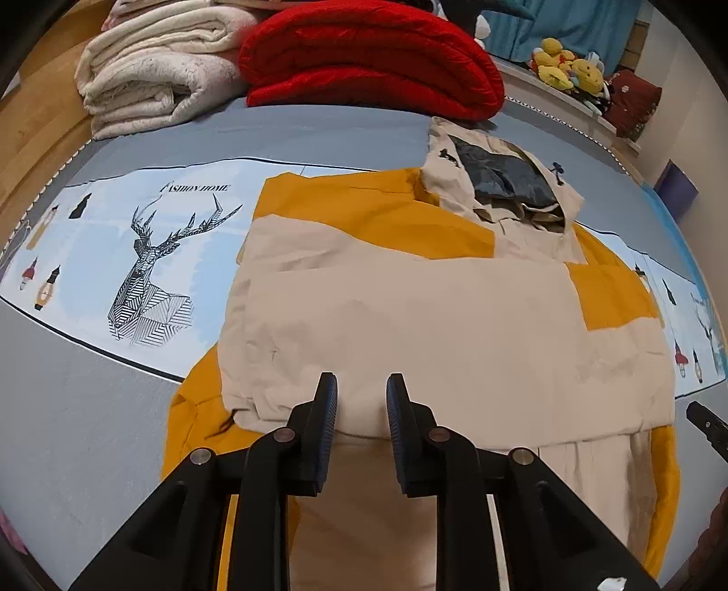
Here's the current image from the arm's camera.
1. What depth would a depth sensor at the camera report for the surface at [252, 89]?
About 43.2 centimeters.
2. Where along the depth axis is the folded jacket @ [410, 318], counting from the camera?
About 21.4 centimeters.
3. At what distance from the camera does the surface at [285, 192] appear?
About 25.8 centimeters.
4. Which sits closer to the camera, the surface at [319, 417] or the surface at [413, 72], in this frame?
The surface at [319, 417].
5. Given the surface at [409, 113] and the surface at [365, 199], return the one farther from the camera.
The surface at [409, 113].
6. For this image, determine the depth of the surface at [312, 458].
About 7.2 centimeters.
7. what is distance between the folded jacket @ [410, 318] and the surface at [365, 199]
About 13.4 centimeters.
